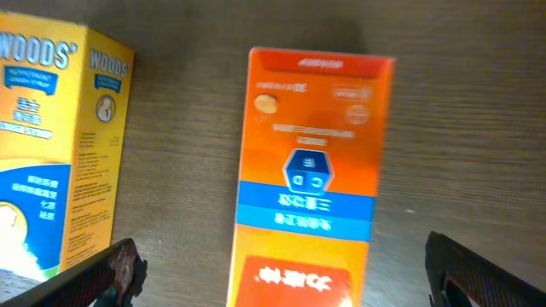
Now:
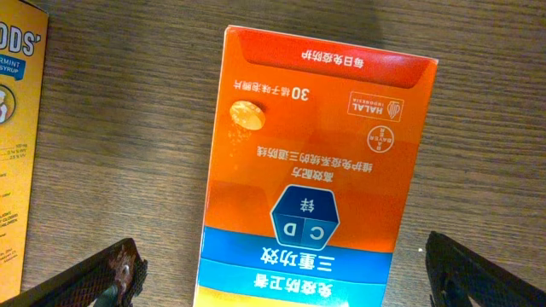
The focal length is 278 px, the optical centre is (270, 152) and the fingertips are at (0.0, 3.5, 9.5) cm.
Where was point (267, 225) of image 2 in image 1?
[281, 177]
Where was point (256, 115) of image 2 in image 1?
[272, 103]
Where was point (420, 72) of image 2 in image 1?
[382, 67]
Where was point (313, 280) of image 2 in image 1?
[317, 218]
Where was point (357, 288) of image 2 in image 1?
[349, 223]
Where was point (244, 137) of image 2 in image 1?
[264, 118]
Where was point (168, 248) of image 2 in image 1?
[212, 212]
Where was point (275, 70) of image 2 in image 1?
[283, 73]
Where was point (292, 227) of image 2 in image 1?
[299, 178]
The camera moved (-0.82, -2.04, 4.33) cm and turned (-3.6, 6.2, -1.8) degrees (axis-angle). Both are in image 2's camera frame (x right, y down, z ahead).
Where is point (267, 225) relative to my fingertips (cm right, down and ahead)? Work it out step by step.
Same point in image 1: (281, 177)
Lens distortion: small
Corrected for the turn = (281, 177) rotated by (3.6, -6.2, 1.8) degrees = (250, 159)
Disparity in y = 159 - 225 = -66 px
Pixels from centre = 159 - 152 = 7 px
Depth = (focal length · move down - pixels from centre · move ahead) / disparity = (278 · (-2.04) - 7 · 4.33) / (-66) = (-567.12 - 30.31) / (-66) = -597.43 / (-66) = 9.1 cm
Right of the camera = (x - centre x) · depth / focal length = (267 - 270) · 9.1 / 278 = -0.1 cm
Down from the camera = (y - centre y) · depth / focal length = (225 - 152) · 9.1 / 278 = 2.4 cm
Offset = (right, down, depth) - fingertips = (-0.1, 2.4, 9.1) - (0.0, 3.5, 9.5) = (-0.1, -1.1, -0.4) cm
Would the fingertips close on that exact spot? maybe
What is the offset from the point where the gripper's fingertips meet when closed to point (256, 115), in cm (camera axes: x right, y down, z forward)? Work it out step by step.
Same point in image 1: (272, 103)
Lens distortion: small
Corrected for the turn = (272, 103) rotated by (3.6, -6.2, 1.8) degrees = (243, 84)
Disparity in y = 84 - 115 = -31 px
Pixels from centre = 84 - 152 = -68 px
Depth = (focal length · move down - pixels from centre · move ahead) / disparity = (278 · (-2.04) - (-68) · 4.33) / (-31) = (-567.12 - (-294.44)) / (-31) = -272.68 / (-31) = 8.8 cm
Right of the camera = (x - centre x) · depth / focal length = (256 - 270) · 8.8 / 278 = -0.4 cm
Down from the camera = (y - centre y) · depth / focal length = (115 - 152) · 8.8 / 278 = -1.2 cm
Offset = (right, down, depth) - fingertips = (-0.4, -1.2, 8.8) - (0.0, 3.5, 9.5) = (-0.4, -4.7, -0.7) cm
Would the fingertips close on that exact spot? no
